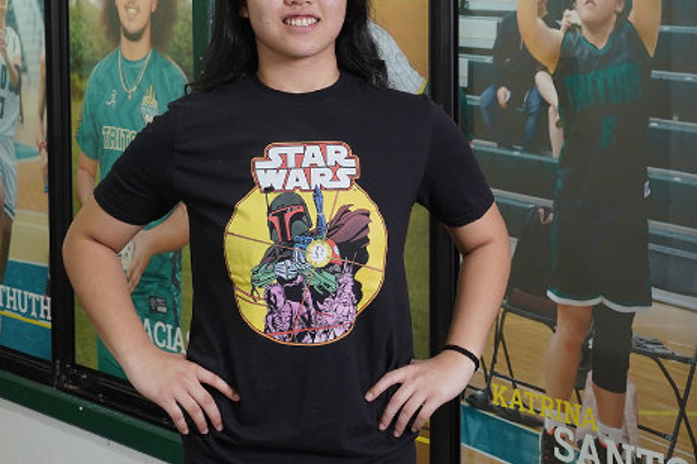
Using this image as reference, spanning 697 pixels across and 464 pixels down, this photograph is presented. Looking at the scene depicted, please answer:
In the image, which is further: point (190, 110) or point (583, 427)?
point (583, 427)

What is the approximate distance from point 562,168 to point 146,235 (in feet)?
5.14

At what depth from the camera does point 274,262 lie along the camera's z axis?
1.72 metres

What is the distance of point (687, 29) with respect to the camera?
7.55 ft

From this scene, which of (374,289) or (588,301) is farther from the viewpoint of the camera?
(588,301)

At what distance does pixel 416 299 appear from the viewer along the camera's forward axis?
9.79 ft

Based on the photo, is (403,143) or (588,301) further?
(588,301)

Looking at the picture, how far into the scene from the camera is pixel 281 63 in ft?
5.93

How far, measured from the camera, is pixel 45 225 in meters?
4.15

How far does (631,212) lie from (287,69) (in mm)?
953

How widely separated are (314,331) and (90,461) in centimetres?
242

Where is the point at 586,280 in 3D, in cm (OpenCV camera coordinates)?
(50, 10, 256)

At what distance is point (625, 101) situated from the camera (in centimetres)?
243

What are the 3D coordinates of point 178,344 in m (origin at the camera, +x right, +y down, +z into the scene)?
(-0.50, 0.33, 3.64)

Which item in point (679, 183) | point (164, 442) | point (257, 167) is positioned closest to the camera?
point (257, 167)

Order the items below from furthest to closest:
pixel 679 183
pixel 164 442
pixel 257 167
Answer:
pixel 164 442 > pixel 679 183 > pixel 257 167

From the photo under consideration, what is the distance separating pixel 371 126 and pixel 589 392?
1.06 metres

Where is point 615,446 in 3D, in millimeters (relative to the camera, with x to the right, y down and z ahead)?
(558, 448, 2548)

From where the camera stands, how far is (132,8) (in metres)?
3.69

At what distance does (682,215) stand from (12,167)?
264cm

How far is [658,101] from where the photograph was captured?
2.37 metres

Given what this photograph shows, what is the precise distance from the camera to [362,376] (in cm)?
176

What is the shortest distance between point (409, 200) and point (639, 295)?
85 cm
